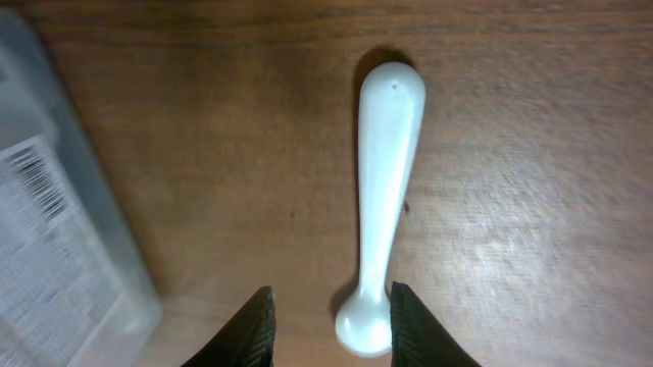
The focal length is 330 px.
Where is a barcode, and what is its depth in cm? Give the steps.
Position in the image: (28, 164)
Edges: (18, 151), (59, 212)
Size in pixels = √((59 - 18)² + (212 - 151)²) = 73 px
Physical size ≈ 2.5 cm
Distance = focal length · physical size / size in pixels = 330 · 2.5 / 73 = 11.3 cm
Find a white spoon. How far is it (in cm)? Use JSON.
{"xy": [393, 95], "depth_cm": 10.9}
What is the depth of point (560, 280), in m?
0.150
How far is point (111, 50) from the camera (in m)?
0.124
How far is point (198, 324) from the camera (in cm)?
20.1
